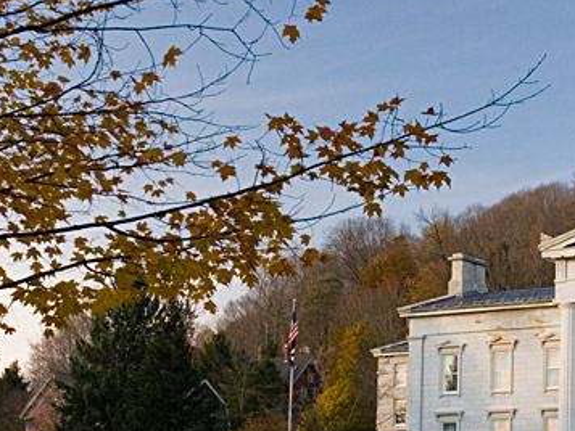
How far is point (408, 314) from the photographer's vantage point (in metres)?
78.5

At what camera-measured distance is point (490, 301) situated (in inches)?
3023

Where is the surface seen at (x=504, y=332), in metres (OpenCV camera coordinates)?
(10.89, 5.85, 75.63)

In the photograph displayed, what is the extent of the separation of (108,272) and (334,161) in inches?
88.0

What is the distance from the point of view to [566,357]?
69.7m

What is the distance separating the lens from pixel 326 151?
41.8 feet

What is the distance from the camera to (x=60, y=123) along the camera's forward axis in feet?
44.7

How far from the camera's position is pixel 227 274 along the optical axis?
13.3 meters

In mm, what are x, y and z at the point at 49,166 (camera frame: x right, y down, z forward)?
(-2096, -430, 13659)

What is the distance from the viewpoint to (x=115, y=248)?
13.1 meters

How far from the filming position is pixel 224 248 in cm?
1320

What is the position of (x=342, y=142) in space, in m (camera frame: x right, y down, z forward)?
(0.46, -0.61, 12.71)

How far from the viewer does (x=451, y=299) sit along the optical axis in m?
79.2

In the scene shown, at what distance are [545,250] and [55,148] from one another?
59.0 meters

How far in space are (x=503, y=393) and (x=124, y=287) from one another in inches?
2495
